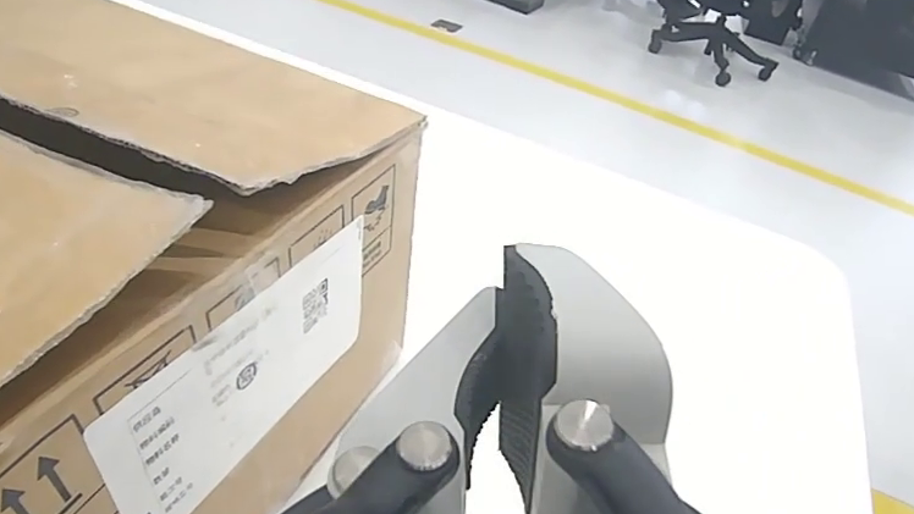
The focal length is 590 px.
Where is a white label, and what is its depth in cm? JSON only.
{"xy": [166, 446], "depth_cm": 18.0}
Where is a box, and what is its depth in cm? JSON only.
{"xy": [78, 288], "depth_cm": 14.0}
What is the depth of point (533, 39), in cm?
254.2
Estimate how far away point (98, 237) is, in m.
0.153
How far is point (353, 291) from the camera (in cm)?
25.5
